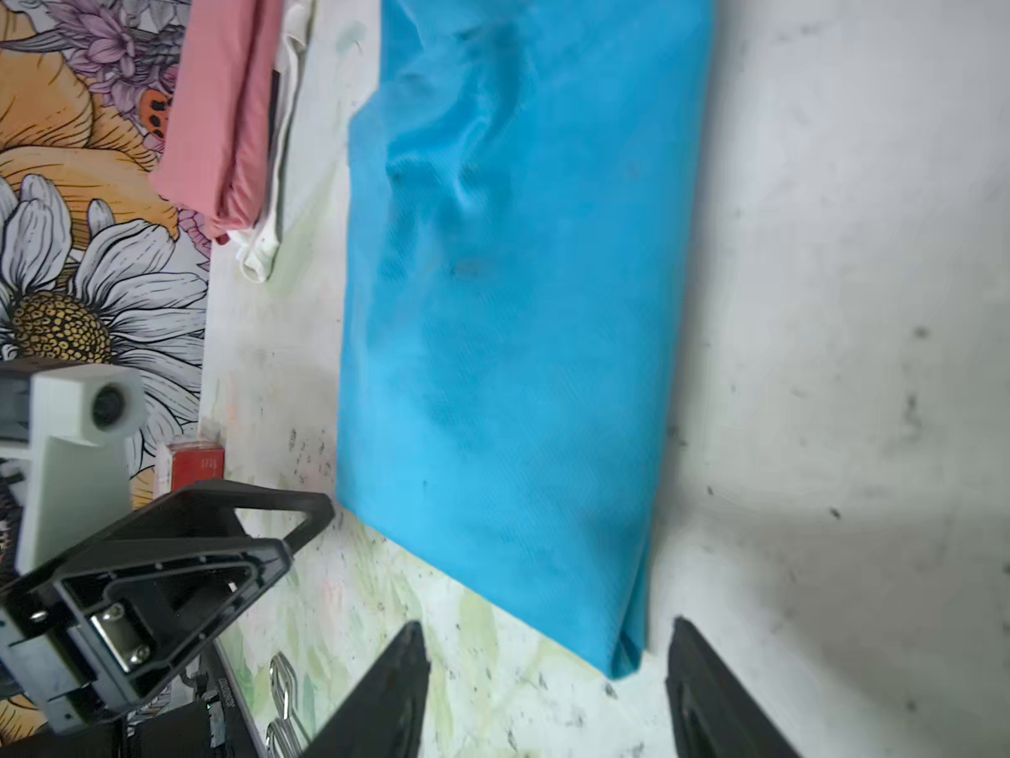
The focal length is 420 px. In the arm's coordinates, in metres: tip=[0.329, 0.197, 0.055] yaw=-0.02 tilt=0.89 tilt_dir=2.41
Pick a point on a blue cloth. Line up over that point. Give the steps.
Blue cloth: pixel (526, 135)
Going straight down, the gripper lands at: (628, 596)
Gap right in the image ≈ -0.030 m
Gap up in the image ≈ 0.132 m
Image right, in the arm's axes = (cos(yaw), sin(yaw)) = (cos(-0.02), sin(-0.02)) = (1.000, -0.020)
Image up, in the arm's axes = (-sin(yaw), cos(yaw)) = (0.020, 1.000)
Move = gap right * image right + gap up * image up = -0.030 * (1.000, -0.020) + 0.132 * (0.020, 1.000) = (-0.027, 0.133) m
Goal = tip + move = (0.329, 0.197) + (-0.027, 0.133) = (0.302, 0.330) m
Length of the move = sqrt((-0.027)^2 + 0.133^2) = 0.136 m
Lined up before the move (within 0.02 m)? 0.136 >= 0.02, so no
